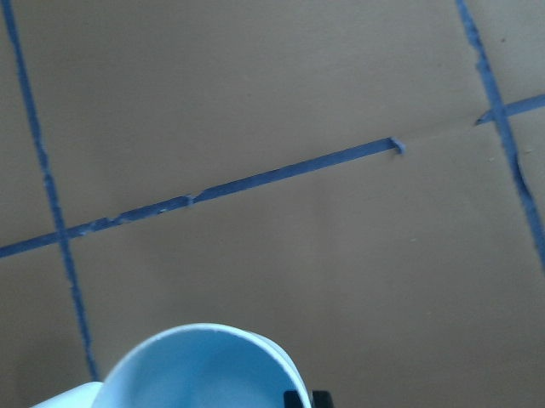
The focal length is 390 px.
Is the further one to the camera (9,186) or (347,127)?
(9,186)

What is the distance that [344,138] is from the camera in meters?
0.335

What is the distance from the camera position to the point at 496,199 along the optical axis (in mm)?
319

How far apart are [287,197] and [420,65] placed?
15.7 centimetres

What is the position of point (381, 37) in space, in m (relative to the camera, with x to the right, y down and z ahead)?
(0.092, -0.141, 0.335)

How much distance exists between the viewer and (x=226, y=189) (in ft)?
1.130

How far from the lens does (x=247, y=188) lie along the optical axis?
0.342 metres

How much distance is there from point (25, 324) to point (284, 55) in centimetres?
33.9

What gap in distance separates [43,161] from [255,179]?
19.9 cm

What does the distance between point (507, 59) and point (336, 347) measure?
0.908 ft

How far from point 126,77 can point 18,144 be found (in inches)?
4.79

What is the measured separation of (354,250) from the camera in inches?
12.98

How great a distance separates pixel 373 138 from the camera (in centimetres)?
33.2

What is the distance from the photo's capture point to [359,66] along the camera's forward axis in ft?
1.102

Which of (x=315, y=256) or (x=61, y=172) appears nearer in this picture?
(x=315, y=256)

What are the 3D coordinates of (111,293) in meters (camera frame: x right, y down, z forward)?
(-0.144, 0.082, 0.352)

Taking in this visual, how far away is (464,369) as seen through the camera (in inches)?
12.41

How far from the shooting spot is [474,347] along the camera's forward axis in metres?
0.315

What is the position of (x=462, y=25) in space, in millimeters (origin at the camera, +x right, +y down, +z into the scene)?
(158, -149, 328)

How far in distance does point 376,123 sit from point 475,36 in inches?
4.27
